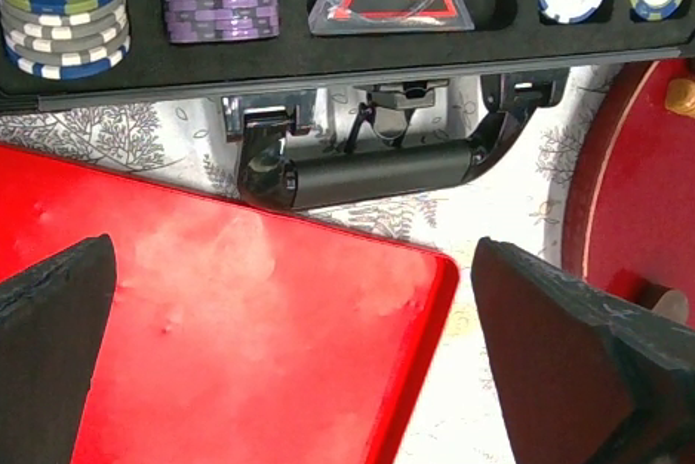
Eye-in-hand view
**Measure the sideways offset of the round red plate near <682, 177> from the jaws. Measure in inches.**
right by 9.2 in

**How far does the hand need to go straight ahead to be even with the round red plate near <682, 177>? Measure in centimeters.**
16.6 cm

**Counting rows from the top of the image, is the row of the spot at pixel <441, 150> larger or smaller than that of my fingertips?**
smaller

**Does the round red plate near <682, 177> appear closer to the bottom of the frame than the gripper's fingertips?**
no

